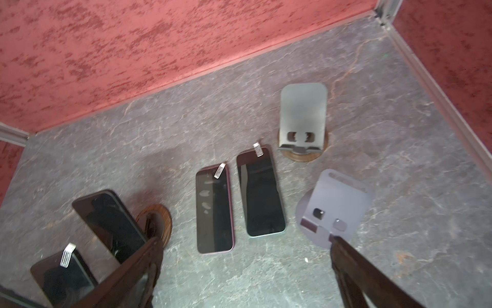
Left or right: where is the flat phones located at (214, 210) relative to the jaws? Compared with the jaws, the flat phones located at (214, 210) is off to the left.
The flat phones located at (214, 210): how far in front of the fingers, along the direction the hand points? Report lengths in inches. To be level with the flat phones located at (214, 210), the gripper must still advance 7.2 in.
